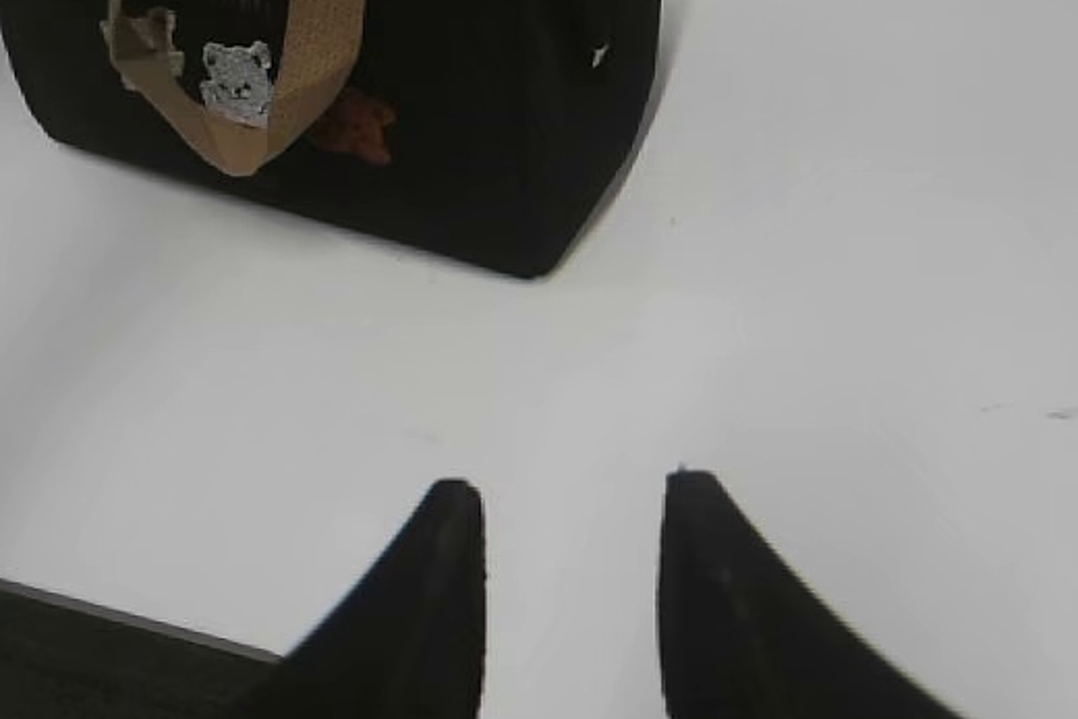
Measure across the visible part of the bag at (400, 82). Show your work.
True span ≈ 28.2 cm
Edges: (17, 82), (656, 82)
Span in pixels = 656 - 17 = 639 px
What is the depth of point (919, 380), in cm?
39.1
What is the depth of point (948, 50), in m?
0.492
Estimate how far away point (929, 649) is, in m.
0.334
